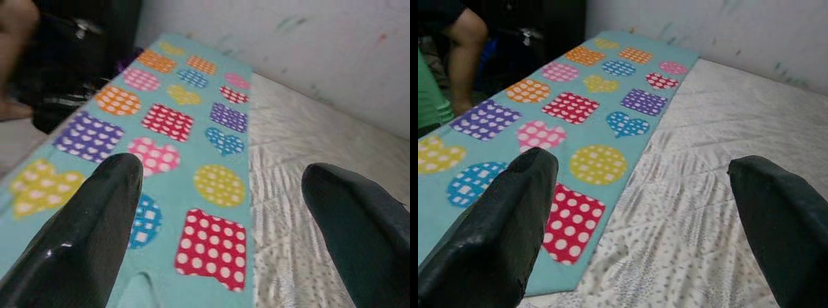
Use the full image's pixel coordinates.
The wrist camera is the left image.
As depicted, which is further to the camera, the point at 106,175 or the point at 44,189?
the point at 44,189

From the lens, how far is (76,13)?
969 mm

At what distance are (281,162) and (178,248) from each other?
18.29 inches

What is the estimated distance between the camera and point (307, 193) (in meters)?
0.101

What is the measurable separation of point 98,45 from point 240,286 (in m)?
1.024

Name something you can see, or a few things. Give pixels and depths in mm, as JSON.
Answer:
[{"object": "blanket", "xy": [192, 122], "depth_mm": 789}]

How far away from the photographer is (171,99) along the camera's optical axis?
84.2 cm

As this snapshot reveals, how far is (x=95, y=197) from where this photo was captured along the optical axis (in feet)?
0.223

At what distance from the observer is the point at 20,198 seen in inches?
16.94

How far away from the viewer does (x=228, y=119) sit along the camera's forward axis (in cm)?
88.2

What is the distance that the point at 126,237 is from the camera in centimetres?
8.7

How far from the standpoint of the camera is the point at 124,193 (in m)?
0.080

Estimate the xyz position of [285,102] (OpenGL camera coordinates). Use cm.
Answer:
(36.3, 24.1, -121.1)

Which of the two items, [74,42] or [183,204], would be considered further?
[74,42]

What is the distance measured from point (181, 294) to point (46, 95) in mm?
985

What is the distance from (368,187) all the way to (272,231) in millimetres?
544

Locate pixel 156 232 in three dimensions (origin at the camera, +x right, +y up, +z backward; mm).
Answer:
(-92, -142, -476)

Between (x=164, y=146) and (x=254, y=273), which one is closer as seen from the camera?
(x=254, y=273)
